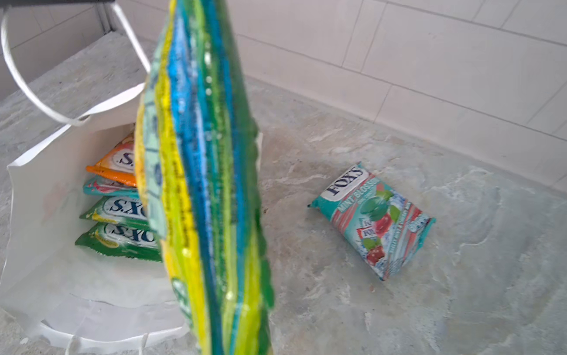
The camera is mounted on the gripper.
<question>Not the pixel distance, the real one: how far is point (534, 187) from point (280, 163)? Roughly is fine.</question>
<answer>436 mm</answer>
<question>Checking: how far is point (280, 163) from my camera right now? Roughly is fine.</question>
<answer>529 mm</answer>
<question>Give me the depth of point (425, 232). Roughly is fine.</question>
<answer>469 mm</answer>
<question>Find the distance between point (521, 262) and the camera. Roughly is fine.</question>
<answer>490 mm</answer>
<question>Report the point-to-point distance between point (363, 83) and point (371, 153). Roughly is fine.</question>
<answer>129 mm</answer>
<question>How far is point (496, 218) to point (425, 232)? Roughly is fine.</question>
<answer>143 mm</answer>
